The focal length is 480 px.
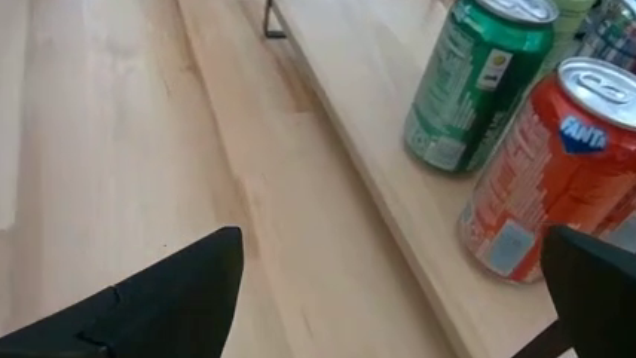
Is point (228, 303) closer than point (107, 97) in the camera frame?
Yes

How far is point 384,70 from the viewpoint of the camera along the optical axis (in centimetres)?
41.6

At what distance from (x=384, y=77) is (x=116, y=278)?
0.837ft

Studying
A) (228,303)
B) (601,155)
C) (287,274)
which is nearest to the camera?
(228,303)

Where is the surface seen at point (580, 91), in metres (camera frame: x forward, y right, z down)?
(0.211, 0.121, -0.040)

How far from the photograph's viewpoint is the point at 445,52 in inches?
11.39

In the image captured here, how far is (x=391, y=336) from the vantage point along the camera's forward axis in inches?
11.69

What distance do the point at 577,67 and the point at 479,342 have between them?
150 mm

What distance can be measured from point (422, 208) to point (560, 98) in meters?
0.12

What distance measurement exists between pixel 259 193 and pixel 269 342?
113mm

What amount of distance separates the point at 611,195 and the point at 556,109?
0.173ft

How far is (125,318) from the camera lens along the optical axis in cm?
6.7

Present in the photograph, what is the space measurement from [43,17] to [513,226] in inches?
18.06

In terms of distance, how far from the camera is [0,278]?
0.29 metres

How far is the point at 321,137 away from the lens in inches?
16.27

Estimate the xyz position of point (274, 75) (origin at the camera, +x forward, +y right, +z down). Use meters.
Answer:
(0.465, -0.041, -0.101)

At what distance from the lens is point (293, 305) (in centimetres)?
30.2

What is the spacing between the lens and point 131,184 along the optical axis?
1.136 feet

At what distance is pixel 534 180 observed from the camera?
0.23m

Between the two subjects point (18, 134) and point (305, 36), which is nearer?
point (18, 134)

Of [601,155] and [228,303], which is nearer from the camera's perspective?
[228,303]

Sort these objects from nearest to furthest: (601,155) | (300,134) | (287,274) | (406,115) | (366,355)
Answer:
(601,155) → (366,355) → (287,274) → (406,115) → (300,134)

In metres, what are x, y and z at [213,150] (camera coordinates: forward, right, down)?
(0.381, -0.081, -0.022)
